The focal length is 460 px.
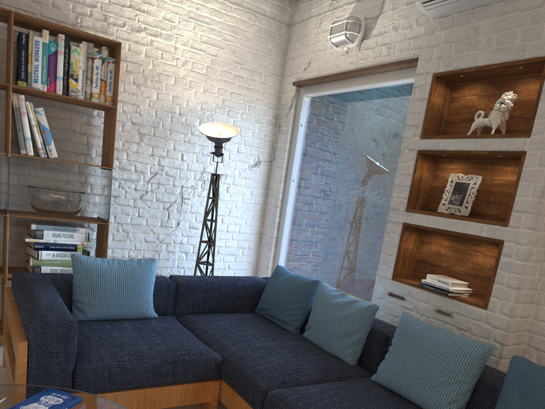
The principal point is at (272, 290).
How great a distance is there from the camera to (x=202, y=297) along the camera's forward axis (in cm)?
335

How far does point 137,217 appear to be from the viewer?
3976 mm

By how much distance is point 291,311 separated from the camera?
126 inches

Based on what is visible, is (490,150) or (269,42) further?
(269,42)

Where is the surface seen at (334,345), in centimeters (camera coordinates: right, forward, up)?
(37, 280, -33)

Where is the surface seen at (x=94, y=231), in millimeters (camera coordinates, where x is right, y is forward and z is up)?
(-1464, 3816, 490)

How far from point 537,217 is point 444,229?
523 millimetres

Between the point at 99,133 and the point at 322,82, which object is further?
the point at 322,82

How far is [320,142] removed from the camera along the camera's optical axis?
404 centimetres

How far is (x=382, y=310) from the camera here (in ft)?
10.0

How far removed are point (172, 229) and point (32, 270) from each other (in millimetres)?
1249

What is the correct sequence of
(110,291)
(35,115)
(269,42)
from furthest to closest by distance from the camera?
(269,42)
(35,115)
(110,291)

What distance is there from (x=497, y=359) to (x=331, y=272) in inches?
68.1

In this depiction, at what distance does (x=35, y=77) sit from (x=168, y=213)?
143 centimetres

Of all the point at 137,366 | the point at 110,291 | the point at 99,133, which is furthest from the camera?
the point at 99,133

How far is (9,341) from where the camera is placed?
2792 millimetres

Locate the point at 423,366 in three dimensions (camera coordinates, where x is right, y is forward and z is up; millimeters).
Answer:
(731, 2239, -365)

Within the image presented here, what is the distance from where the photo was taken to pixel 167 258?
421cm

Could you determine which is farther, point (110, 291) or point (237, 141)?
point (237, 141)

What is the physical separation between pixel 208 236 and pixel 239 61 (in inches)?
62.1

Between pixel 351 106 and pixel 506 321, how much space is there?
7.24 ft

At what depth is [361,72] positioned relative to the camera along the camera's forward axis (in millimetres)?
3436

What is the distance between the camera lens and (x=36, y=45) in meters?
3.00
